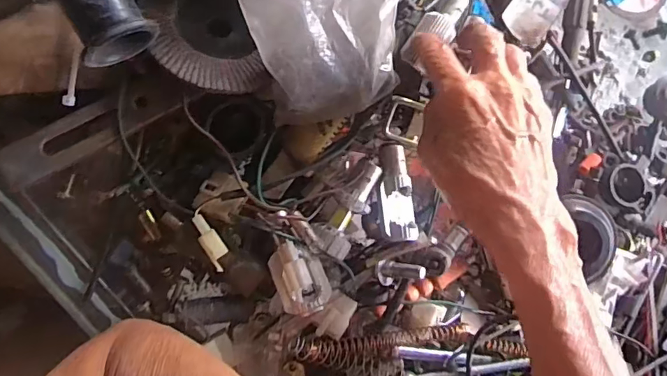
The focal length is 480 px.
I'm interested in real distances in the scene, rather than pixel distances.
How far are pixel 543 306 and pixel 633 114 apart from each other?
0.732ft

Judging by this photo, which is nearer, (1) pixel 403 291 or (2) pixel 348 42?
(2) pixel 348 42

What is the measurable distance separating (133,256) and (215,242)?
2.73 inches

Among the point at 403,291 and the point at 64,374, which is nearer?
the point at 64,374

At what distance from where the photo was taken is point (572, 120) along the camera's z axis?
39.8 cm

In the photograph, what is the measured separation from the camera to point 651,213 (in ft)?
1.36

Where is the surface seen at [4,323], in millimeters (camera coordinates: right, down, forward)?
(-744, 305, 1070)

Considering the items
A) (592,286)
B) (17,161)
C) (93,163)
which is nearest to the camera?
(17,161)

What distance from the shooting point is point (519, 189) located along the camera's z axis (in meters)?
0.27

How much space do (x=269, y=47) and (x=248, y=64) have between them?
0.03 metres

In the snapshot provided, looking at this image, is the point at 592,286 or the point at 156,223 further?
the point at 592,286

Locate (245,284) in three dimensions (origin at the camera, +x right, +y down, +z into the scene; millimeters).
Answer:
(-60, 65, 324)

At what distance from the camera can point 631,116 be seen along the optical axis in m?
0.40

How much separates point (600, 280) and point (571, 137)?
11.2 cm

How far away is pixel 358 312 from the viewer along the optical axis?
1.157 ft

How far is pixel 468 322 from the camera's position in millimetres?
373

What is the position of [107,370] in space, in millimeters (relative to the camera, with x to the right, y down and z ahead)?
(-123, 99, 260)

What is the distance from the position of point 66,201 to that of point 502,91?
0.956 feet

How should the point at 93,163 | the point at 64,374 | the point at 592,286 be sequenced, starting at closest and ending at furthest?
the point at 64,374 → the point at 93,163 → the point at 592,286

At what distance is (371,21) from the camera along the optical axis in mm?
272

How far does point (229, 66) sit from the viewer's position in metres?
0.29

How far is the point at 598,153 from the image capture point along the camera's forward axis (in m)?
0.40

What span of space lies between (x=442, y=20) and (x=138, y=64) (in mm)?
216
